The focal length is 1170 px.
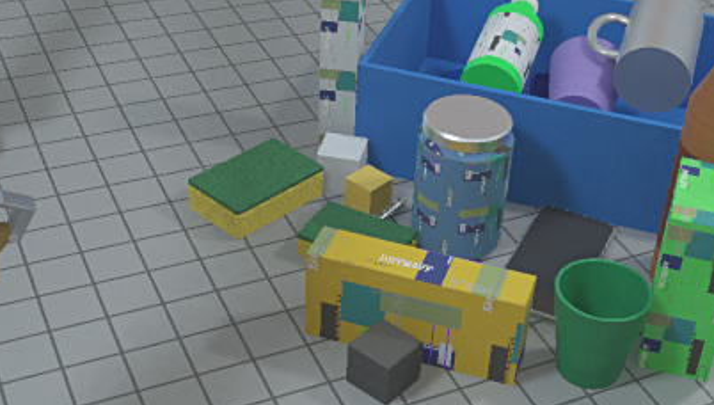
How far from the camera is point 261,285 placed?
3.429 feet

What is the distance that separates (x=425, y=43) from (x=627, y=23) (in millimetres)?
270

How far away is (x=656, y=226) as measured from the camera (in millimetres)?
1123

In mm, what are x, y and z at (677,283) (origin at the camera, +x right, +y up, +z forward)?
(254, -64, 914)

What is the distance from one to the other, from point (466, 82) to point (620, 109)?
0.818 ft

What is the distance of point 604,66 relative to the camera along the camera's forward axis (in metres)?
1.170

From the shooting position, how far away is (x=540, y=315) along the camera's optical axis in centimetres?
101.4

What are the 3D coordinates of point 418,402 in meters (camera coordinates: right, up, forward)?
(0.049, -0.159, 0.933)

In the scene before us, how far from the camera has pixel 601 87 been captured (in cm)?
115.4

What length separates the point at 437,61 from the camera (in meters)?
1.388

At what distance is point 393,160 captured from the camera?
3.872ft

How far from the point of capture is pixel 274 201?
3.634 feet

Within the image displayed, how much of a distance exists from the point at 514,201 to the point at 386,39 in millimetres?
209

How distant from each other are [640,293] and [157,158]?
20.36 inches

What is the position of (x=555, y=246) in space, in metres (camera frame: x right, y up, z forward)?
(0.186, -0.041, 1.093)

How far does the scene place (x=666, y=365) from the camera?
3.158ft
